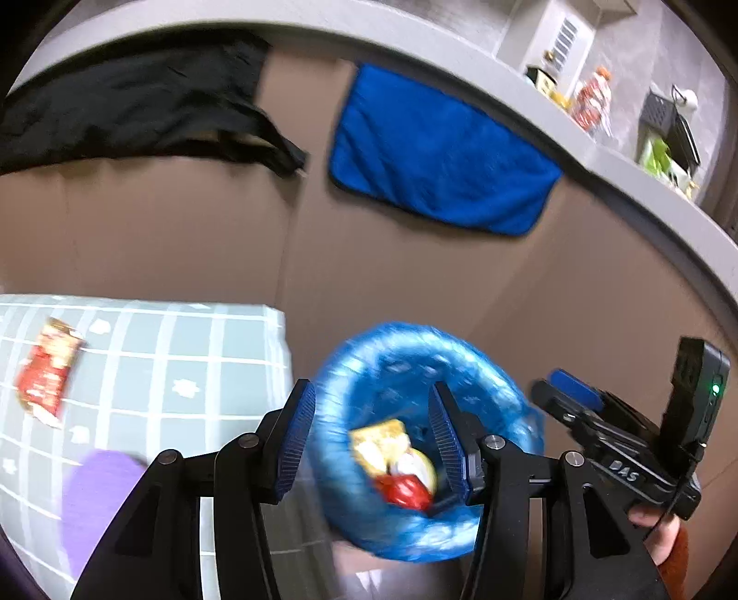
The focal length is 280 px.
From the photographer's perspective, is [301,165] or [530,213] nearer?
[301,165]

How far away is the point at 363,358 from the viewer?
269 millimetres

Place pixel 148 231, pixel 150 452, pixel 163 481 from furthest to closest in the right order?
pixel 148 231 > pixel 150 452 > pixel 163 481

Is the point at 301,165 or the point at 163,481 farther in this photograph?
the point at 301,165

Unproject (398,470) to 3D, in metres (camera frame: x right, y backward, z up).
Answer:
(0.037, -0.319, -0.201)

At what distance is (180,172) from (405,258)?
1.184 ft

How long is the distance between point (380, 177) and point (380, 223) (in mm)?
75

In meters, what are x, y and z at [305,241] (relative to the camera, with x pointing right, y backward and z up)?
(-0.093, -0.393, 0.102)

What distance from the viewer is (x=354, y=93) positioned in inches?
9.89

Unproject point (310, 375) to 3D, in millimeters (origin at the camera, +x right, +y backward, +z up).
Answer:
(-134, -623, -143)

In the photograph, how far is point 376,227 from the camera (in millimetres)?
394

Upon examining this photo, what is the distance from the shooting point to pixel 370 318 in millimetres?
521

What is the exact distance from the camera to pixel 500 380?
301 millimetres

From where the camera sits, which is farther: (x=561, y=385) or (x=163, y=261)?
(x=163, y=261)

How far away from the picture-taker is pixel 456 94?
26.5 cm

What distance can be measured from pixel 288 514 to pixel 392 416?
23.8 centimetres

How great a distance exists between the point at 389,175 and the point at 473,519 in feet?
1.240

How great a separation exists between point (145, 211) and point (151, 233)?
3.8cm

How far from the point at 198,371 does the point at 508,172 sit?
444mm

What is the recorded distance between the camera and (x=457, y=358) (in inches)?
12.40

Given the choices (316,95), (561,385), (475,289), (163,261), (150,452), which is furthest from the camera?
(475,289)

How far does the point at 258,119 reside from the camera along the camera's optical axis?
25.0 centimetres

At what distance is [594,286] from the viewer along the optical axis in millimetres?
328
